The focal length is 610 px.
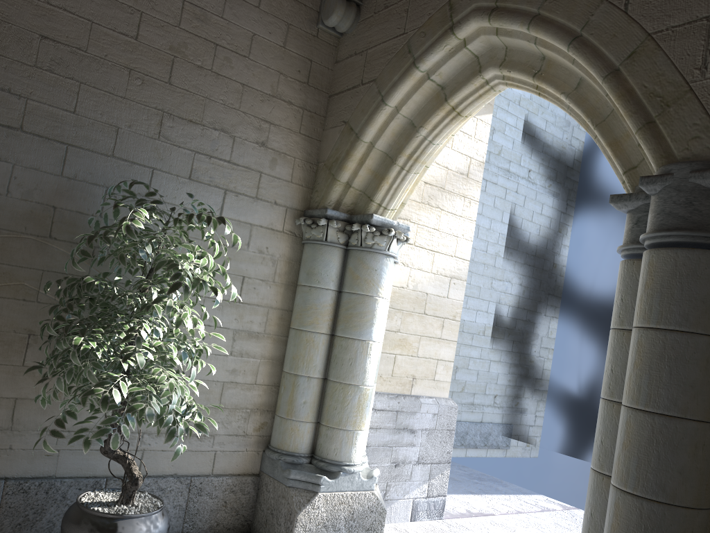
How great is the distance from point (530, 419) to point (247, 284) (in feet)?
7.37

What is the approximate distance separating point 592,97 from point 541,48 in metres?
0.30

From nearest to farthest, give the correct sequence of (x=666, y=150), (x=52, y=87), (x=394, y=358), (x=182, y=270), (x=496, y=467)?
(x=666, y=150) → (x=182, y=270) → (x=52, y=87) → (x=394, y=358) → (x=496, y=467)

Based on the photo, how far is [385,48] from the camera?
3.03 meters

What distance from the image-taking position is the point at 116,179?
273cm

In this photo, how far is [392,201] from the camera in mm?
3175

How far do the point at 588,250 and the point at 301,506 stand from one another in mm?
2493

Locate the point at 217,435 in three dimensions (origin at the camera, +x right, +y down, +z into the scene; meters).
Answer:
(-0.69, 0.71, 3.10)

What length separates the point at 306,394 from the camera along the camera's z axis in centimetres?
315

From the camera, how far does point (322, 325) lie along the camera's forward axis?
3.18 meters

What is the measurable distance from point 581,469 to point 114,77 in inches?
307

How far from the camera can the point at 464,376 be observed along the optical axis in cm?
700

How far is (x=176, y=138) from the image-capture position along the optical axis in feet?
9.46

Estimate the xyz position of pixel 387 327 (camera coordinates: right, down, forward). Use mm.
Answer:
(200, 195, 3732)

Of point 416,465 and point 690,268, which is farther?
point 416,465

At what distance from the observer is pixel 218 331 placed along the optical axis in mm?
3066

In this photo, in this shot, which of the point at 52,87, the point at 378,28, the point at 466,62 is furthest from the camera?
the point at 378,28

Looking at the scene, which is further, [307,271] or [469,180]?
[469,180]

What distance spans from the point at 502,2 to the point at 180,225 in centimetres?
161

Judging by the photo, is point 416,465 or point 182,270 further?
point 416,465

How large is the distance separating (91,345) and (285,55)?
1.88 m

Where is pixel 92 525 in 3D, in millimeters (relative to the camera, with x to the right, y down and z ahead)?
(-966, 848, 2262)

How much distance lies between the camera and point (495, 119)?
706 cm
